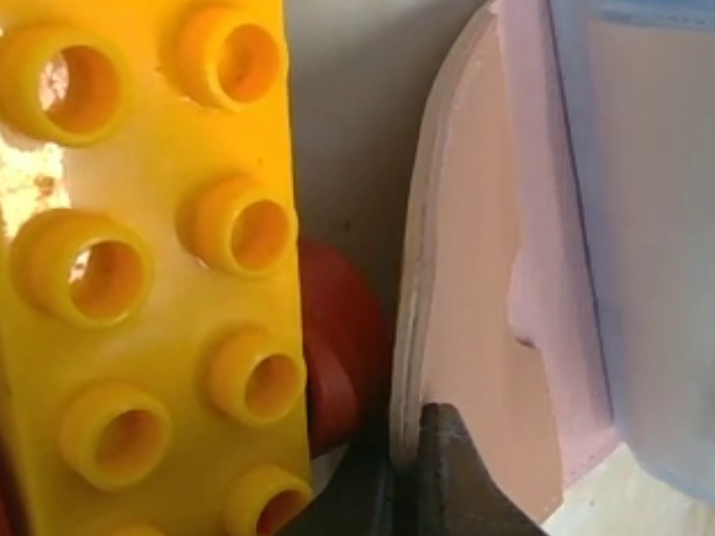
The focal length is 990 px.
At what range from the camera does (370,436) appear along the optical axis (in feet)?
0.423

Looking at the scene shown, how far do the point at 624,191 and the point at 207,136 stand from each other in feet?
0.283

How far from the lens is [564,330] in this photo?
17.4 cm

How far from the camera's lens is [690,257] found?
0.152 metres

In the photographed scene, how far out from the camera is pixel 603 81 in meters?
0.151

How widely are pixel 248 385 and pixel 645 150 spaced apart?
0.078 meters

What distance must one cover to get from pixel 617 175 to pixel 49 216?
0.099 m

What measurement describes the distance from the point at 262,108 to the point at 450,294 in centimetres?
6.3

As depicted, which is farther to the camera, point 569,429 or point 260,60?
point 569,429

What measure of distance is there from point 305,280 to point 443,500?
0.031m

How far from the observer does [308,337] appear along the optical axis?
115 millimetres

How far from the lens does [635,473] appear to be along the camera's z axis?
0.727ft

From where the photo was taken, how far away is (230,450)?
0.101 meters

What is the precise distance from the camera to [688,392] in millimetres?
163

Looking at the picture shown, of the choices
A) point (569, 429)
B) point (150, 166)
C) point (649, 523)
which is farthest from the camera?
point (649, 523)

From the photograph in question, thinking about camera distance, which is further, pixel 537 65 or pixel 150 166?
pixel 537 65

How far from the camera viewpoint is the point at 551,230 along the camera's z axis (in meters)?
0.167

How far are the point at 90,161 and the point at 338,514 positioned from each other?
4.3 centimetres

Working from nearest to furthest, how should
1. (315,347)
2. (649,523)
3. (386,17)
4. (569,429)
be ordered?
(315,347) < (386,17) < (569,429) < (649,523)

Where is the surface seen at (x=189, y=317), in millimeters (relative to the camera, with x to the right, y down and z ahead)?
(-16, 5, 94)

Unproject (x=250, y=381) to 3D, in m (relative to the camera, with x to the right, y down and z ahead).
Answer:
(-0.011, 0.012, 0.103)

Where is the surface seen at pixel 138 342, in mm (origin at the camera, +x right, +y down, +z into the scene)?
(-20, 7, 91)
